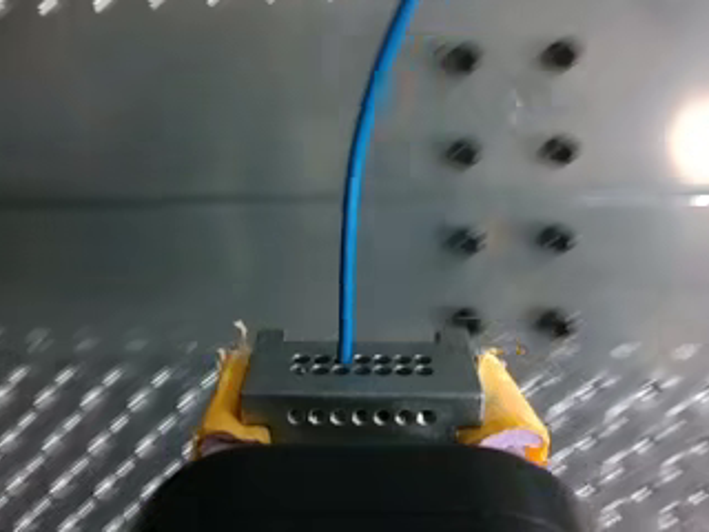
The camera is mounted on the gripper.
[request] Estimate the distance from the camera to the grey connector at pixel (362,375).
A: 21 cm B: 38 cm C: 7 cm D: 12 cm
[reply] D
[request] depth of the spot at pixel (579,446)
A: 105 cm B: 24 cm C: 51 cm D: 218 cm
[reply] B
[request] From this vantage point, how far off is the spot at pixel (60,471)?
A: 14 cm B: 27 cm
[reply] B
